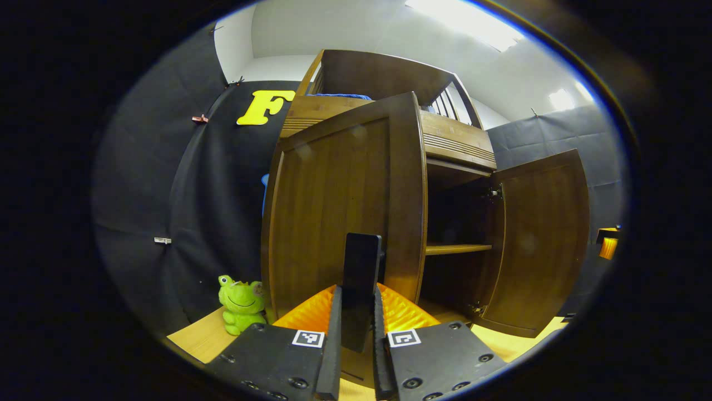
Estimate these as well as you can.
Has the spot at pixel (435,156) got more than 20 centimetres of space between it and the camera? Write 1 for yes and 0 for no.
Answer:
1
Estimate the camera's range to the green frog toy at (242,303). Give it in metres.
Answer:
Depth: 0.350 metres.
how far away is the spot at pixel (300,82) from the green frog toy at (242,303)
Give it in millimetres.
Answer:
The distance is about 1348 millimetres.
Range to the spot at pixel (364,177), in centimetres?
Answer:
About 18.5 centimetres.
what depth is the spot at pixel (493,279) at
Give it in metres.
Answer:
Depth: 0.338 metres.
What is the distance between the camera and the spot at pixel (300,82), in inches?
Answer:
The depth is 35.3 inches.
